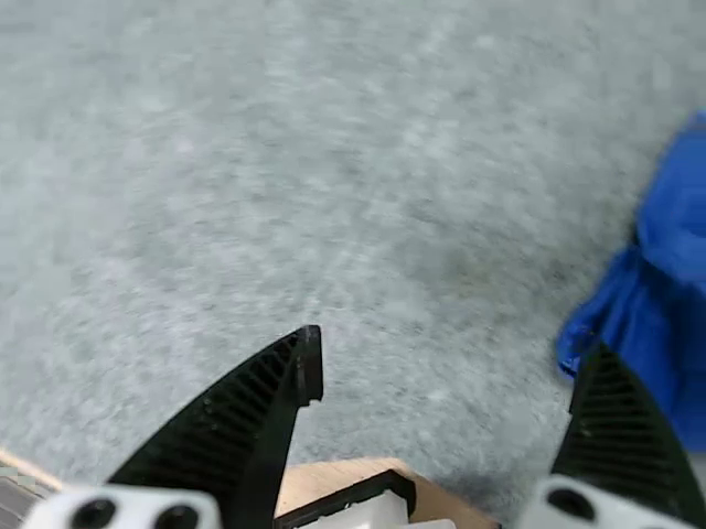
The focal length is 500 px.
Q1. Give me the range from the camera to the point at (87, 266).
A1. Roughly 19.5 cm

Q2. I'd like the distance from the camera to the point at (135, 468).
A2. Roughly 8.3 cm

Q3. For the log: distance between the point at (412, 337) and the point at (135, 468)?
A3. Roughly 12.7 cm

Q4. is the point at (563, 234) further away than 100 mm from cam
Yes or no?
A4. Yes

